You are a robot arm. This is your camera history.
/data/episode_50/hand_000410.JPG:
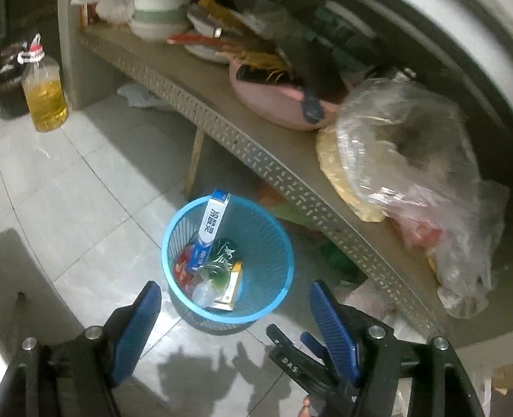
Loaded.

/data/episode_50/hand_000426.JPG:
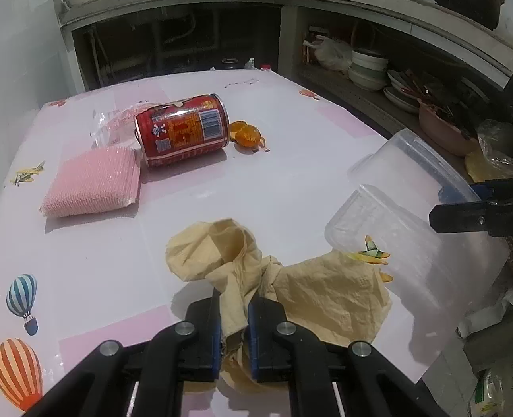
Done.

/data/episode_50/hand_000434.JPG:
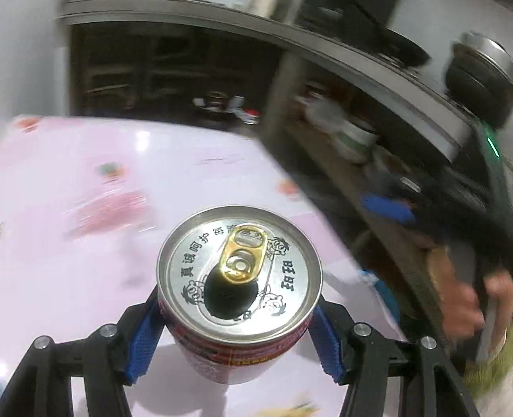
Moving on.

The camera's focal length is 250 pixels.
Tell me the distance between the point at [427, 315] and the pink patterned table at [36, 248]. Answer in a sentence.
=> The real-world distance between the point at [427, 315] and the pink patterned table at [36, 248] is approximately 0.90m.
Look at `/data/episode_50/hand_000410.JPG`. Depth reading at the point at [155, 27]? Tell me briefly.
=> Measured from the camera, the point at [155, 27] is 0.44m away.
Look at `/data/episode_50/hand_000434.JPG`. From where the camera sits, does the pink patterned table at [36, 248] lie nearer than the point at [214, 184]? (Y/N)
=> Y.
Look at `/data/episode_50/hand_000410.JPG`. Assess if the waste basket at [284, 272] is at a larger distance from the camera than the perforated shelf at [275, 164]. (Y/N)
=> Y.
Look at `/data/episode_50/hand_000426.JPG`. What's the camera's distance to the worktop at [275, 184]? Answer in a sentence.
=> The camera's distance to the worktop at [275, 184] comes out to 0.24m.
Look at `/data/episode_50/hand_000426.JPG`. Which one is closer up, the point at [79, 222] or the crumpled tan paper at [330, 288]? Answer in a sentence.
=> Comparing the point at [79, 222] and the crumpled tan paper at [330, 288], the smaller distance from the camera belongs to the crumpled tan paper at [330, 288].
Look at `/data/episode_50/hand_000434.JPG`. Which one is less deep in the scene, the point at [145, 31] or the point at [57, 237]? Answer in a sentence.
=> Measured from the camera, the closer of the point at [145, 31] and the point at [57, 237] is the point at [57, 237].
